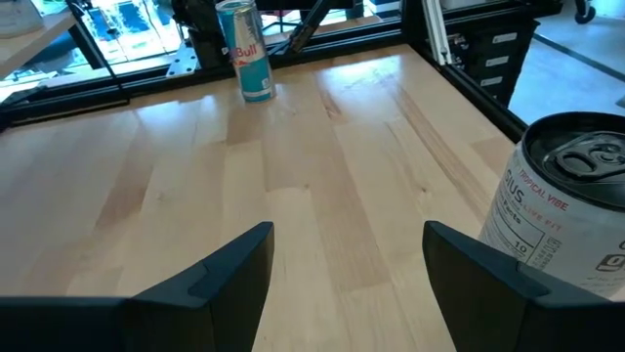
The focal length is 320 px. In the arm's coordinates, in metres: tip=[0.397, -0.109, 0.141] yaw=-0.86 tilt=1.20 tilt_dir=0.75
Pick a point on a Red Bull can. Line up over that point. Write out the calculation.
Red Bull can: pixel (247, 51)
Spot straight below the gripper: below the image
Error right in the image: about -0.110 m
Error up in the image: about 0.365 m
Image right, in the arm's axes = (cos(yaw), sin(yaw)) = (cos(-0.86), sin(-0.86)) = (0.652, -0.758)
Image up, in the arm's axes = (-sin(yaw), cos(yaw)) = (0.758, 0.652)
Move = error right * image right + error up * image up = -0.110 * (0.652, -0.758) + 0.365 * (0.758, 0.652) = (0.205, 0.321) m
Goal = tip + move = (0.397, -0.109) + (0.205, 0.321) = (0.602, 0.212) m
Distance to move = sqrt(0.205^2 + 0.321^2) = 0.381 m
Lined up to begin with (within 0.02 m)? 0.381 >= 0.02, so no
